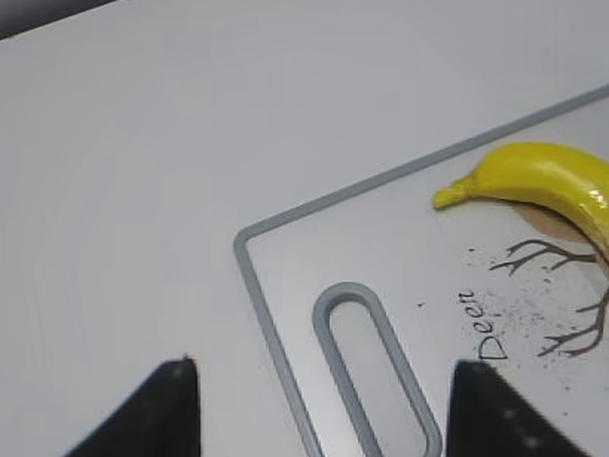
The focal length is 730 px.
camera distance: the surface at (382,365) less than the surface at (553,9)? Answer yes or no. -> yes
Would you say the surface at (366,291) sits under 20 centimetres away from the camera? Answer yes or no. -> no
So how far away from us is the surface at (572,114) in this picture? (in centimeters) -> The surface at (572,114) sits about 44.9 centimetres away.
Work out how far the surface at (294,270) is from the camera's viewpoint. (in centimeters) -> It's about 42.6 centimetres away.
